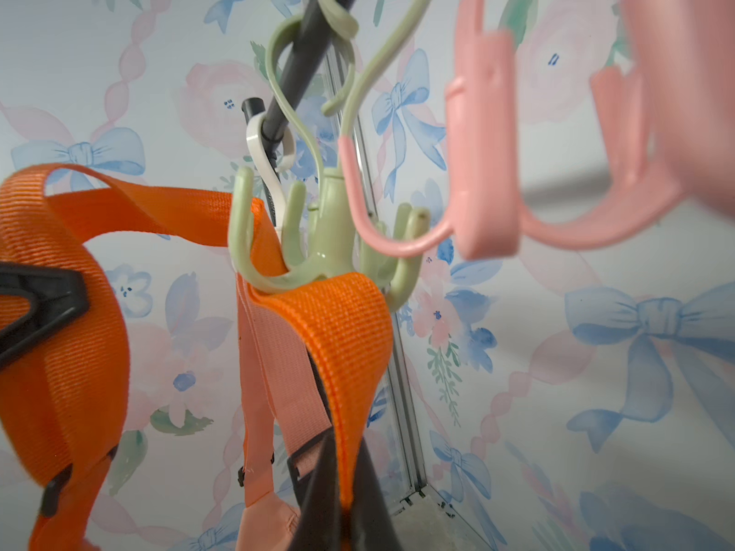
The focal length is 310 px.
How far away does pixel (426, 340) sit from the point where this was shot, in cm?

54.1 cm.

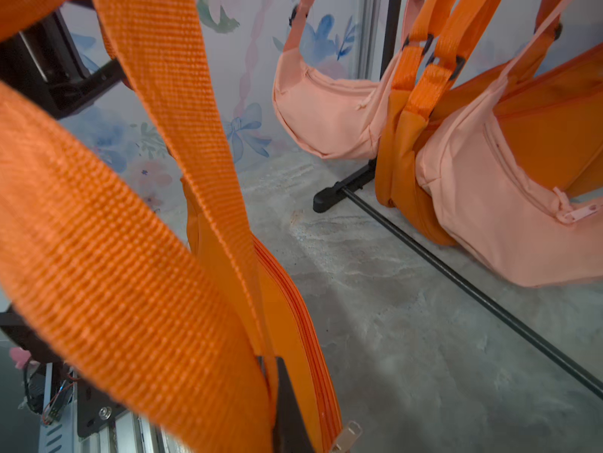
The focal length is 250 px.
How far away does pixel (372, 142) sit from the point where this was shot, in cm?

38.2 cm.

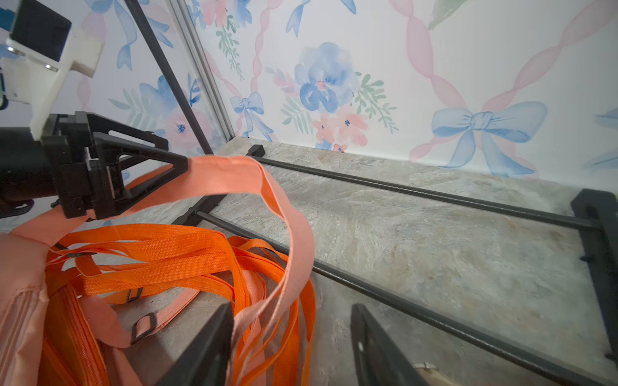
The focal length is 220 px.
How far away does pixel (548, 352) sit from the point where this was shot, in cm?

21.0 cm.

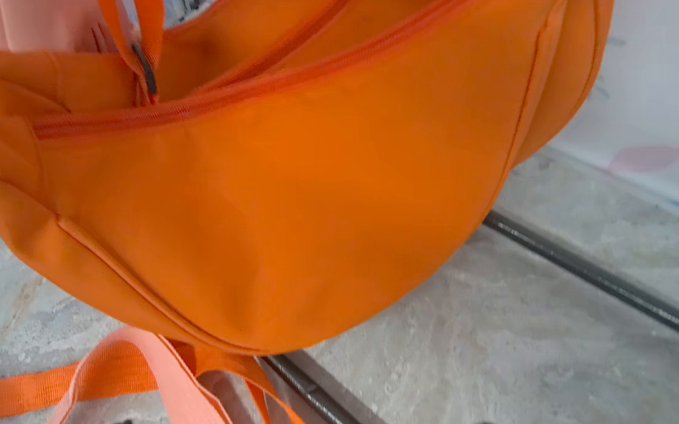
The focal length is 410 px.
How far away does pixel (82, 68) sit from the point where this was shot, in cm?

17.0 cm.

